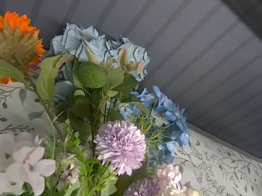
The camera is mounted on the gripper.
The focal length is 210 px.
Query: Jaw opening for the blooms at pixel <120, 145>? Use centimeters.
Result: The real width of the blooms at pixel <120, 145> is roughly 6.3 centimeters.
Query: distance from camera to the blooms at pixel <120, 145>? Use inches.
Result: The camera is separated from the blooms at pixel <120, 145> by 9.7 inches.
